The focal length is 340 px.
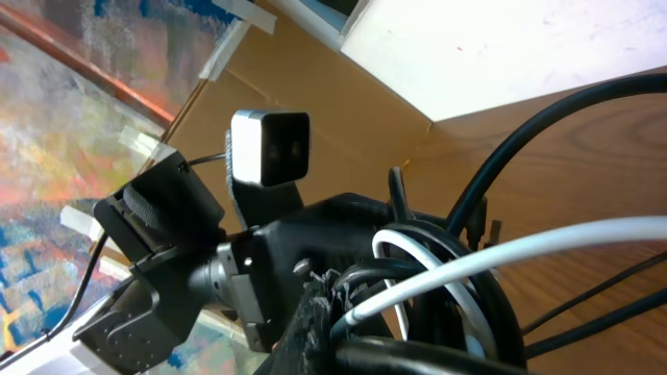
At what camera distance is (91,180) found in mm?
857

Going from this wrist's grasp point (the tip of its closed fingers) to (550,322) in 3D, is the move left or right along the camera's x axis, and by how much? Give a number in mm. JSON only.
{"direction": "right", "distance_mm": 243}

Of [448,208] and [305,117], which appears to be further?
[448,208]

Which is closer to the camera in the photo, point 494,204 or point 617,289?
point 617,289

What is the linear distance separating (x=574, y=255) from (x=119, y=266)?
3.200ft

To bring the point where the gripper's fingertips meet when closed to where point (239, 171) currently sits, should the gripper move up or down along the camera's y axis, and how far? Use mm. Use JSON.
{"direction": "up", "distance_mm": 43}

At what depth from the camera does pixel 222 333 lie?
0.957m

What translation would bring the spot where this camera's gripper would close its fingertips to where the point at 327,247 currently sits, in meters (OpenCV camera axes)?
(-0.001, -0.003, 0.081)

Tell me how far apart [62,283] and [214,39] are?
74.6 cm

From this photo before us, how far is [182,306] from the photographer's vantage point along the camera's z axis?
246 millimetres

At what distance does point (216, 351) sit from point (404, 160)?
775 mm

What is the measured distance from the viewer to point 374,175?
39.17 inches

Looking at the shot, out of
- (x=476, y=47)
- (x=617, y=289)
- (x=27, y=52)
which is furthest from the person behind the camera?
(x=27, y=52)

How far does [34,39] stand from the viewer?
814 mm

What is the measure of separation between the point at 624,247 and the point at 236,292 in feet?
1.297

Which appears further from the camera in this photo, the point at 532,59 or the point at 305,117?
the point at 532,59

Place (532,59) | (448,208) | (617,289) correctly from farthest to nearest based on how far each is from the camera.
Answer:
(448,208), (532,59), (617,289)

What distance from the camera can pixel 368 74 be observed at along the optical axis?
3.212 ft

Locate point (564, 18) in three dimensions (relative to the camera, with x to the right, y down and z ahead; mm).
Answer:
(320, -229, 458)

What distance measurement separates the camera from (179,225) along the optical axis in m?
0.227

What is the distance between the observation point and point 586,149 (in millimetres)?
464

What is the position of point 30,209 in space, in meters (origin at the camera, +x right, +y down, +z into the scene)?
(-0.745, 0.061, 0.832)

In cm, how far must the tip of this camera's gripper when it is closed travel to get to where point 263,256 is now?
9.2

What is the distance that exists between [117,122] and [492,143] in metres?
0.896

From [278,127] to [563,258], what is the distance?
1.282 ft

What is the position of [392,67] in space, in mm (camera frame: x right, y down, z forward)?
(160, -306, 873)

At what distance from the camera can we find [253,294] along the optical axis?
174 millimetres
